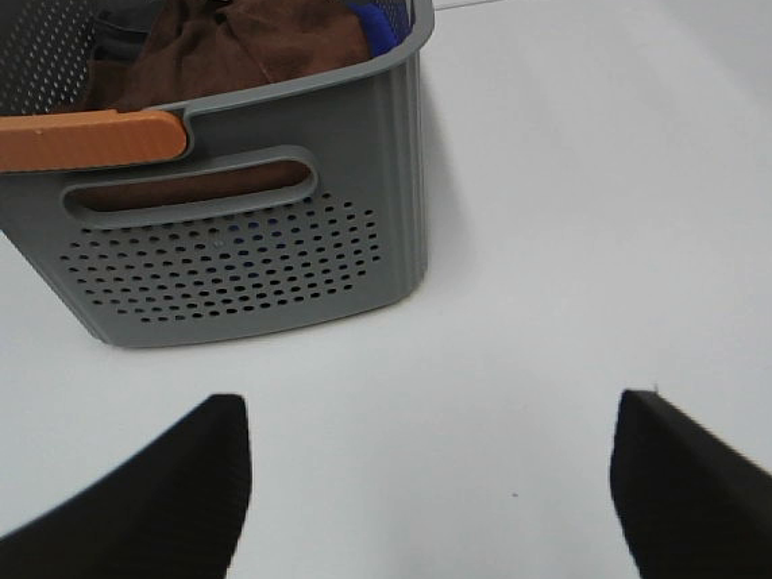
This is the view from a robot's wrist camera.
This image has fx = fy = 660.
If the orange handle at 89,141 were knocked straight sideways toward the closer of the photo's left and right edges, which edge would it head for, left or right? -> left
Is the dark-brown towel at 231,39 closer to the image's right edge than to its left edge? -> no
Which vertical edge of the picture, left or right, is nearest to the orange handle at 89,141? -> left
